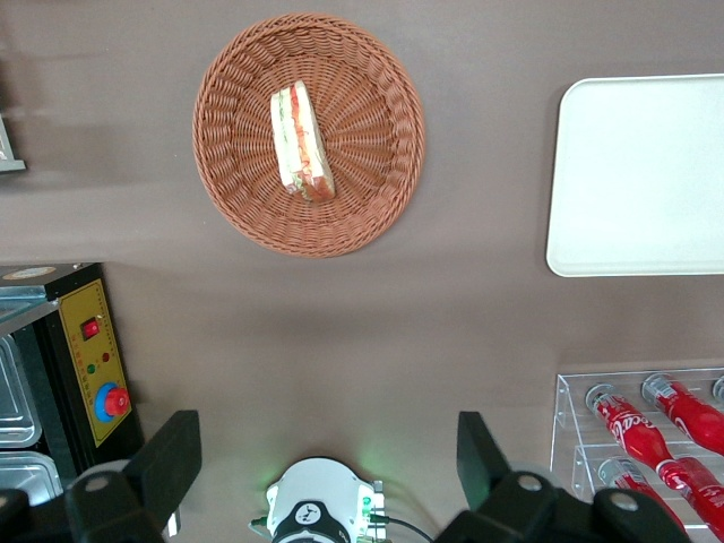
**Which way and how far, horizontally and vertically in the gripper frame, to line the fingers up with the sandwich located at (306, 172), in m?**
left by 0.055 m, then up by 0.115 m

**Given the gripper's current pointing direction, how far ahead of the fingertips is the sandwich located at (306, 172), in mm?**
about 375 mm

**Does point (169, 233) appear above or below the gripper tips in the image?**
above

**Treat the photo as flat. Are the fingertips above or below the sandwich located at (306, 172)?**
below

